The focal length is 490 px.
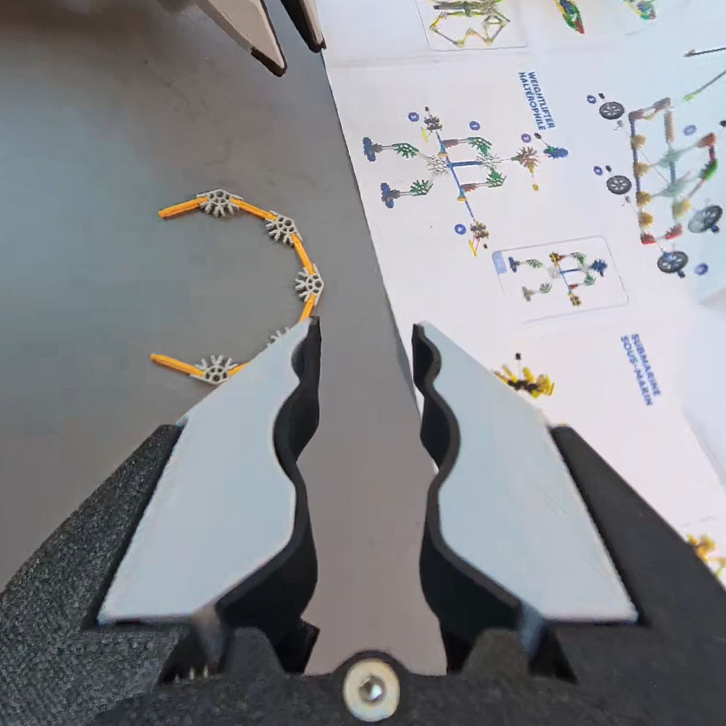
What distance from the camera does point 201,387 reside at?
0.230 metres

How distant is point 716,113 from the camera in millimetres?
296

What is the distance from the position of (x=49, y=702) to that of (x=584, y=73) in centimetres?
40.4

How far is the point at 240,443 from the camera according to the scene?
0.090 meters

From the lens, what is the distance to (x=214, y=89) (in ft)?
0.924

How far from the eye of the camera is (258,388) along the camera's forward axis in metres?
0.106

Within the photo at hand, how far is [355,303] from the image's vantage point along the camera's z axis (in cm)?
25.6

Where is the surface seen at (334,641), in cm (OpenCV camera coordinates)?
(-1.2, 12.1, 20.5)

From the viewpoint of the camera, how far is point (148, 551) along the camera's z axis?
70 millimetres

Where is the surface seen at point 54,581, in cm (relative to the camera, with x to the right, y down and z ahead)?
(-4.2, 3.0, 6.6)

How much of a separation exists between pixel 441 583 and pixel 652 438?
232 millimetres

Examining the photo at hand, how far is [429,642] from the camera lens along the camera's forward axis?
0.210 m

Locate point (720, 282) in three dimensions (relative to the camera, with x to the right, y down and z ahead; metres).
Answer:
(0.203, -0.045, 0.274)

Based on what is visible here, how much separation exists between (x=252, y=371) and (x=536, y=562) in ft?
0.234

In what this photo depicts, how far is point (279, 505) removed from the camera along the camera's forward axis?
78 mm
